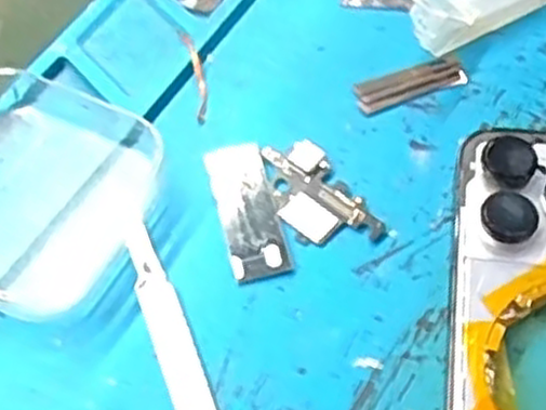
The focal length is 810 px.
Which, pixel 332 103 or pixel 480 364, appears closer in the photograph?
pixel 480 364

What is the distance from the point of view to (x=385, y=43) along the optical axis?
27.0 cm

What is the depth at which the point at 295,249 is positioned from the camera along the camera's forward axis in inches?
8.89

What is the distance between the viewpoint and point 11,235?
0.228m

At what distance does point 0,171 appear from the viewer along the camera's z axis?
0.240m

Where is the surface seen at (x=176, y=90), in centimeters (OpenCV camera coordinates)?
(-2.8, -3.4, 25.7)

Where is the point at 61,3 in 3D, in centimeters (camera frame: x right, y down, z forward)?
(-6.9, -6.5, 28.8)

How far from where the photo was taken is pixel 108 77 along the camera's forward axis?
10.27 inches

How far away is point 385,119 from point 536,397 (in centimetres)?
9.7

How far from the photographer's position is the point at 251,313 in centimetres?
21.5

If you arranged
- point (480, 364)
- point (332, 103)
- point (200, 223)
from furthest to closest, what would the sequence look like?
1. point (332, 103)
2. point (200, 223)
3. point (480, 364)

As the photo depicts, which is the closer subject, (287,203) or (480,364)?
(480,364)

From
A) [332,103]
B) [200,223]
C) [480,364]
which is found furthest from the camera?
[332,103]

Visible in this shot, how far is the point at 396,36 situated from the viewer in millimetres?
271

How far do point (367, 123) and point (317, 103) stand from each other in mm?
17

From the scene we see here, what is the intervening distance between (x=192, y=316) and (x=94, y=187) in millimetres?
48

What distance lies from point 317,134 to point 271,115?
0.015m

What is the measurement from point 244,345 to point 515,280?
0.240ft

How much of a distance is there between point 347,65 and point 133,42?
6.7cm

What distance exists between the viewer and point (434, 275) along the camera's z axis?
220mm

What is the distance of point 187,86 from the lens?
10.19 inches

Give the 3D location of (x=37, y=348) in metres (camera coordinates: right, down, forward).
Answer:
(-0.060, 0.037, 0.212)
